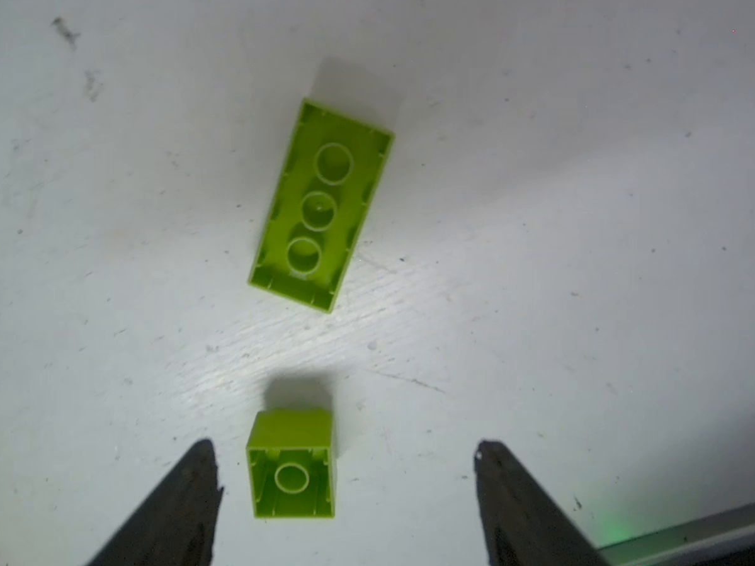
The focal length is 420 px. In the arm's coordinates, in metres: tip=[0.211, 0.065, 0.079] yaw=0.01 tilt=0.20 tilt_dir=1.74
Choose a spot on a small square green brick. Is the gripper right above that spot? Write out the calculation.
Small square green brick: pixel (291, 467)
Going straight down, the gripper lands at: (344, 306)
Gap right in the picture ≈ -0.021 m
Gap up in the picture ≈ -0.059 m
Picture right, in the arm's axes = (cos(yaw), sin(yaw)) = (cos(0.01), sin(0.01)) = (1.000, 0.010)
Picture up, in the arm's axes = (-sin(yaw), cos(yaw)) = (-0.010, 1.000)
Move = gap right × picture right + gap up × picture up = -0.021 × (1.000, 0.010) + (-0.059) × (-0.010, 1.000) = (-0.020, -0.059) m
Target = tip + move = (0.211, 0.065) + (-0.020, -0.059) = (0.191, 0.006) m
Distance to move = √((-0.020)² + (-0.059)²) = 0.062 m
Lined up (within 0.02 m)? 0.062 ≥ 0.02, so no
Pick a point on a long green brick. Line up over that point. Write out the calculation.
Long green brick: pixel (323, 206)
Going straight down, the gripper lands at: (344, 306)
Gap right in the picture ≈ -0.008 m
Gap up in the picture ≈ 0.040 m
Picture right, in the arm's axes = (cos(yaw), sin(yaw)) = (cos(0.01), sin(0.01)) = (1.000, 0.010)
Picture up, in the arm's axes = (-sin(yaw), cos(yaw)) = (-0.010, 1.000)
Move = gap right × picture right + gap up × picture up = -0.008 × (1.000, 0.010) + 0.040 × (-0.010, 1.000) = (-0.008, 0.040) m
Target = tip + move = (0.211, 0.065) + (-0.008, 0.040) = (0.203, 0.105) m
Distance to move = √((-0.008)² + 0.040²) = 0.041 m
Already lined up (within 0.02 m)? 0.041 ≥ 0.02, so no
